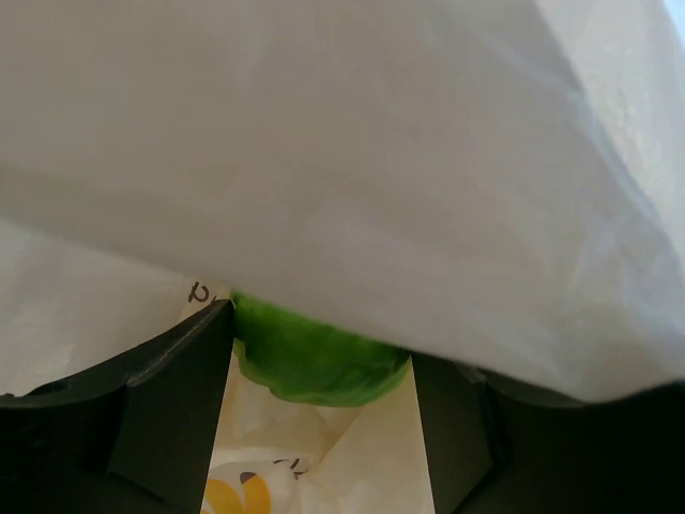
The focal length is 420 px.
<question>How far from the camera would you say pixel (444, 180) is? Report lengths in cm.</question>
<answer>around 17.4 cm</answer>
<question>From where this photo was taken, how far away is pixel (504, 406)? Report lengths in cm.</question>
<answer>around 6.5 cm</answer>
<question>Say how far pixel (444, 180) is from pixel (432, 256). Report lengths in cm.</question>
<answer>around 3.3 cm</answer>
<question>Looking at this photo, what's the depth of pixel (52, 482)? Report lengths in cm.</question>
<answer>around 5.8 cm</answer>
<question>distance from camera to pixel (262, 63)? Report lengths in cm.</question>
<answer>around 16.3 cm</answer>
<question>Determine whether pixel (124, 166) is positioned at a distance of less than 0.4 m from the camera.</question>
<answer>yes</answer>
